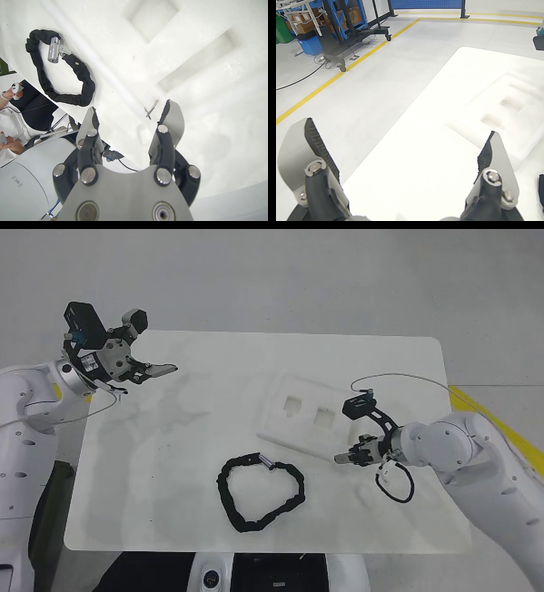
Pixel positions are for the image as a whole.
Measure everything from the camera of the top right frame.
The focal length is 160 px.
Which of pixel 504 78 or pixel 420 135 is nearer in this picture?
pixel 420 135

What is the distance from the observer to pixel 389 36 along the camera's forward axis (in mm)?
2627

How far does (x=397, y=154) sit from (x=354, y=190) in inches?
5.08

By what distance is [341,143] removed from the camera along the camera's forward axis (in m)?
1.231

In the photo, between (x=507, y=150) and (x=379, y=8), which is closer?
(x=507, y=150)

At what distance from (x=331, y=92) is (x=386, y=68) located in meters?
0.704

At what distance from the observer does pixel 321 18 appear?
8.232 ft

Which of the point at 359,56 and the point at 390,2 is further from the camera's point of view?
the point at 390,2

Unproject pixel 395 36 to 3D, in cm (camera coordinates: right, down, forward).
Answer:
(-24.5, -121.9, 276.3)

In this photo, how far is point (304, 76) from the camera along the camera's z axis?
2155 mm

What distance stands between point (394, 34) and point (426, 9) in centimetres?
103.8

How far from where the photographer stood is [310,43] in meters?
2.582

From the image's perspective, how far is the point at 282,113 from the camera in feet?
5.304

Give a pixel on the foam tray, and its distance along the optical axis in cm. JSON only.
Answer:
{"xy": [533, 132], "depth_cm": 36.1}

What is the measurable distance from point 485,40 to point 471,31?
40.4cm

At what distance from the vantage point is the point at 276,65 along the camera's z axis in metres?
2.592

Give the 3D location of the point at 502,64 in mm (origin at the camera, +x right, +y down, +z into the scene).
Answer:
(360, -180, 647)

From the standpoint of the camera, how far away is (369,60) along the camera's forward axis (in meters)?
2.238
